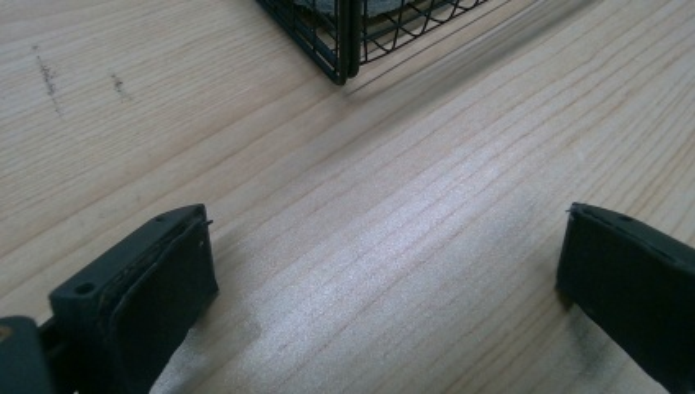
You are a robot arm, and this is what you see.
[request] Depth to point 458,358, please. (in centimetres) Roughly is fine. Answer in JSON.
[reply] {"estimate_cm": 9}
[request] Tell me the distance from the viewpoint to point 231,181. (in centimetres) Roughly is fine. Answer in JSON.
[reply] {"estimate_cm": 11}
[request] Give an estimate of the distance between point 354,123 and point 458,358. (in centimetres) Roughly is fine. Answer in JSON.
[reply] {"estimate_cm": 8}
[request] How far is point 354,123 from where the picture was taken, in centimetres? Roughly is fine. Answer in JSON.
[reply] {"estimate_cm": 12}
